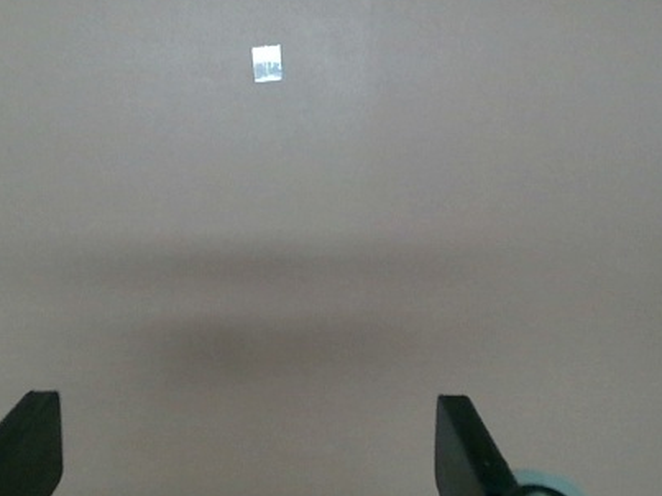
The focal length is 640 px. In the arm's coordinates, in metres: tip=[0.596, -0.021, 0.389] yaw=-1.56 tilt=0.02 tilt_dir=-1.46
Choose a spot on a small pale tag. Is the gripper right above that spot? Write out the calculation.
Small pale tag: pixel (268, 66)
Going straight down, the gripper lands at: (272, 198)
Error right in the picture ≈ -0.001 m
Error up in the picture ≈ 0.115 m
Picture right, in the arm's axes = (cos(yaw), sin(yaw)) = (cos(-1.56), sin(-1.56)) = (0.011, -1.000)
Picture up, in the arm's axes = (-sin(yaw), cos(yaw)) = (1.000, 0.011)
Move = error right · picture right + error up · picture up = -0.001 · (0.011, -1.000) + 0.115 · (1.000, 0.011) = (0.115, 0.002) m
Target = tip + move = (0.596, -0.021) + (0.115, 0.002) = (0.711, -0.019) m
Length of the move = √(0.115² + 0.002²) = 0.115 m
Lined up (within 0.02 m)? 0.115 ≥ 0.02, so no
